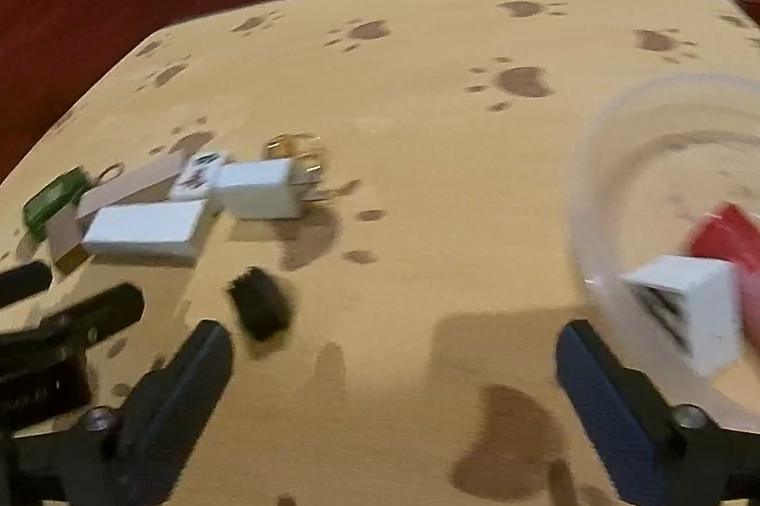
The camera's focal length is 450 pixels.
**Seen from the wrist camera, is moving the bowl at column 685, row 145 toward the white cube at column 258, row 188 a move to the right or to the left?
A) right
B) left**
B) left

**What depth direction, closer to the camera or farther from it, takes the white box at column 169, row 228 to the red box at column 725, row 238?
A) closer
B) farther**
A) closer

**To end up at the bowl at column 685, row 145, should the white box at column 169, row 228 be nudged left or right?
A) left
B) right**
B) right

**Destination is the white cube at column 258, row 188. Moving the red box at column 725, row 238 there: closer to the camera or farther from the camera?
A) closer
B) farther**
B) farther

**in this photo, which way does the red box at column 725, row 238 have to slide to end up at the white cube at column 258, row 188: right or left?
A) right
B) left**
B) left

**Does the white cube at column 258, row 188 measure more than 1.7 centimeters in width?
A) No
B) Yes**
B) Yes

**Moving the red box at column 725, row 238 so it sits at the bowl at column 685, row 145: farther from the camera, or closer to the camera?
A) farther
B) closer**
A) farther

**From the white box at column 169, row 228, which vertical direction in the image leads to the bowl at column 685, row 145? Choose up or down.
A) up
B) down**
A) up

